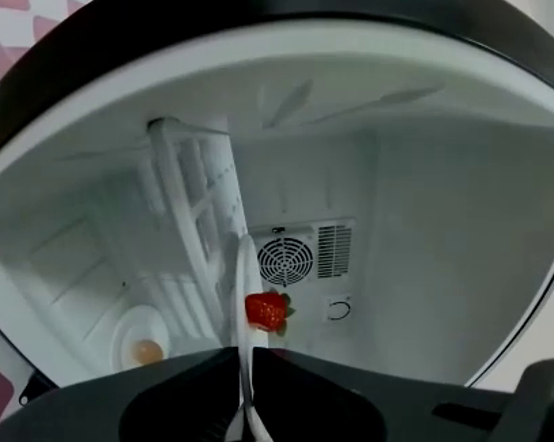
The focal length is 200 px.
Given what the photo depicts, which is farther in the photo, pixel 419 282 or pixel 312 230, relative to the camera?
pixel 312 230

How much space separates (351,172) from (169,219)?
0.241 meters

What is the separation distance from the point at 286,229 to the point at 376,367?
0.252 meters

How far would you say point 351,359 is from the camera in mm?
288

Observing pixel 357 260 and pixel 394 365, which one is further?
pixel 357 260

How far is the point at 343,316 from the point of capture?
33.7 cm

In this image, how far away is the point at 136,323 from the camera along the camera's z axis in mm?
247

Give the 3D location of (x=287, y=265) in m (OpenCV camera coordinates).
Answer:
(0.016, 0.061, 0.277)

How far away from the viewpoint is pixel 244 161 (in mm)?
234

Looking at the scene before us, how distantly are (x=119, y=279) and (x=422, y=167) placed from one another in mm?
399

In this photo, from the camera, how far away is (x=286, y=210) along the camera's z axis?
25.9 centimetres

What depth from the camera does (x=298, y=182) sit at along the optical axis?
0.246 m

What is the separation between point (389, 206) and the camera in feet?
0.791

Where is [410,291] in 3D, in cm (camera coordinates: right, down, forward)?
(15.2, 7.4, 20.5)

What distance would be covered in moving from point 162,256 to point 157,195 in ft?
0.312

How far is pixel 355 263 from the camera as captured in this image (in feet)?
0.973

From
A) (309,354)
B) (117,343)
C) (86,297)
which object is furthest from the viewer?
(309,354)

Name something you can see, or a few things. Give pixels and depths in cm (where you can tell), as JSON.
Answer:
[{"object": "red strawberry", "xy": [268, 309]}, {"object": "open white fridge", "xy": [453, 245]}, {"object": "plate", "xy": [245, 293]}, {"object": "round fan grille", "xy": [287, 261], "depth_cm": 27.5}]
